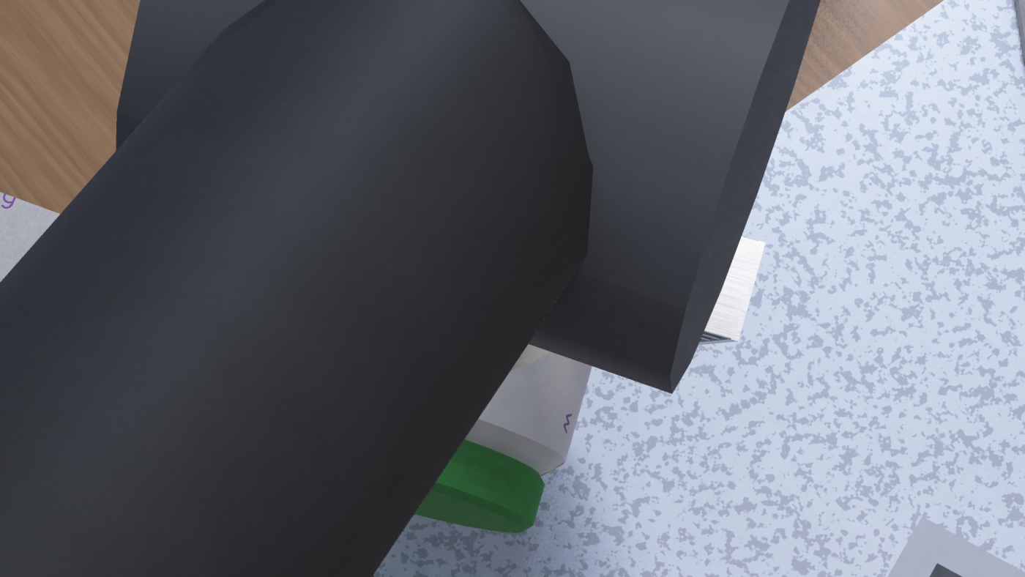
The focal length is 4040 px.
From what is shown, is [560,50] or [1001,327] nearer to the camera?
[560,50]

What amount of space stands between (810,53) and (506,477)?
0.698 feet

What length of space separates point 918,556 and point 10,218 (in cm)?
27.1

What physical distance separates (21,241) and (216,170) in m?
0.471

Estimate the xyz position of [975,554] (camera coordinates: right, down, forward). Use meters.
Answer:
(0.119, 0.068, 1.037)

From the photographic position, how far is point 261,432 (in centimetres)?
61.1

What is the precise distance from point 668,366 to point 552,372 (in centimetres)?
29.3

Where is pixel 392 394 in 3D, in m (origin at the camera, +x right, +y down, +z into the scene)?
(-0.019, 0.017, 0.640)

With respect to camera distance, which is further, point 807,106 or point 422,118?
point 807,106

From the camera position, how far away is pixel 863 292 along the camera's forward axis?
45.09 inches

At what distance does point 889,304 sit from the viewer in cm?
114.4

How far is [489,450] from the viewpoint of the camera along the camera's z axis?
1017 mm

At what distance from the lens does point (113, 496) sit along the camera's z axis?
23.03 inches

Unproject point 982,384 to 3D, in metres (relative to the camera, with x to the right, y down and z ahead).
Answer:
(0.132, 0.027, 1.135)

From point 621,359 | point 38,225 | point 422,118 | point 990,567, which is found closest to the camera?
point 422,118

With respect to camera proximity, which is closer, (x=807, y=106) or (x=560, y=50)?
(x=560, y=50)

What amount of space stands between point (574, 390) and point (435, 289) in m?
0.382

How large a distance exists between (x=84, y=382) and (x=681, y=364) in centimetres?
17.9

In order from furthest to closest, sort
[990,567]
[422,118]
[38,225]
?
[38,225] → [990,567] → [422,118]

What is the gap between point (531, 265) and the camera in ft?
2.249

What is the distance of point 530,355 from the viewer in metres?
0.909

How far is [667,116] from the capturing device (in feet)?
2.314

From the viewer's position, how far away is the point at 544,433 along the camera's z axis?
3.364 feet
